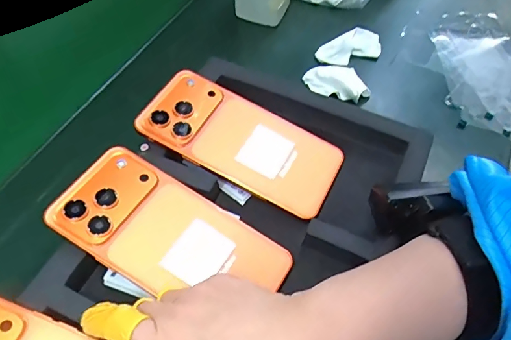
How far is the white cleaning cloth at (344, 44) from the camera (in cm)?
44.9
